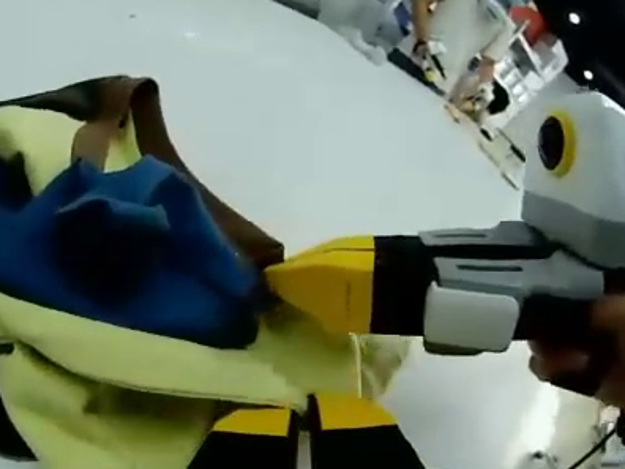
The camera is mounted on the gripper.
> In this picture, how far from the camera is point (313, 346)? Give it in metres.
0.130
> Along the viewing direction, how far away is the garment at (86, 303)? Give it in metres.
0.087
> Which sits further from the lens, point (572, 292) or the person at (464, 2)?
person at (464, 2)
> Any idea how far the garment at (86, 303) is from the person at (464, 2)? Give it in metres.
1.665
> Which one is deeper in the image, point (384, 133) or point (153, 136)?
point (384, 133)
